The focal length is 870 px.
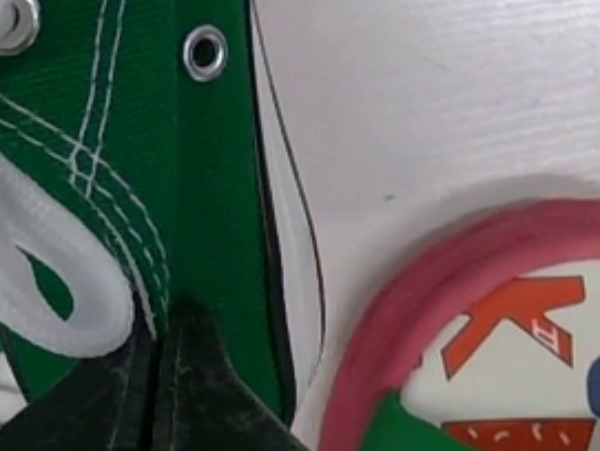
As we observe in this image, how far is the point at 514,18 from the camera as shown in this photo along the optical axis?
25.9 centimetres

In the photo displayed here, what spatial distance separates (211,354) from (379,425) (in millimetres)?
142

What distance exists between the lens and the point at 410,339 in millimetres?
245

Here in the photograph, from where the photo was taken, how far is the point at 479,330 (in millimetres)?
242

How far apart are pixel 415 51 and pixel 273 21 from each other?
0.043m

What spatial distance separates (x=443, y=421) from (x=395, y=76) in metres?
0.101

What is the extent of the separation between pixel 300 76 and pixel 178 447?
19.2 centimetres

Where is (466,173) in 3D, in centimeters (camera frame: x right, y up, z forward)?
(4.9, 1.6, 26.7)

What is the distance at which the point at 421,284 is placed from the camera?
0.824 ft

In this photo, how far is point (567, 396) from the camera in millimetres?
246

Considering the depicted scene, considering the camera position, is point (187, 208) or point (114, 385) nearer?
point (114, 385)

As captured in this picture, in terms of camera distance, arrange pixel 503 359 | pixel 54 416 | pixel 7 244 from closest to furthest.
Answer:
pixel 54 416
pixel 7 244
pixel 503 359

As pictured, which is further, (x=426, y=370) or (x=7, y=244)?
(x=426, y=370)

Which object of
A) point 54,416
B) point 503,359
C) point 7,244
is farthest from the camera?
point 503,359

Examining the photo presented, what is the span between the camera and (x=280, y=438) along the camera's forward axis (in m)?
0.086

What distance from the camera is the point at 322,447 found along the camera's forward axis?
0.270 m

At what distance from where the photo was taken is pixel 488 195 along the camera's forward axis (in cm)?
26.8

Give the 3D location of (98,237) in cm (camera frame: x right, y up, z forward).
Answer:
(-3.0, -0.2, 12.8)

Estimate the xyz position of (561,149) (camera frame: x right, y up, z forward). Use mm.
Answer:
(76, 23, 266)

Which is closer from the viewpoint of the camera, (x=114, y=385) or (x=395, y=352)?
(x=114, y=385)

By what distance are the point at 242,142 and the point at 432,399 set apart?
0.430ft

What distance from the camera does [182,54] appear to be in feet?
0.425

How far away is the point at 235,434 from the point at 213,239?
0.057m
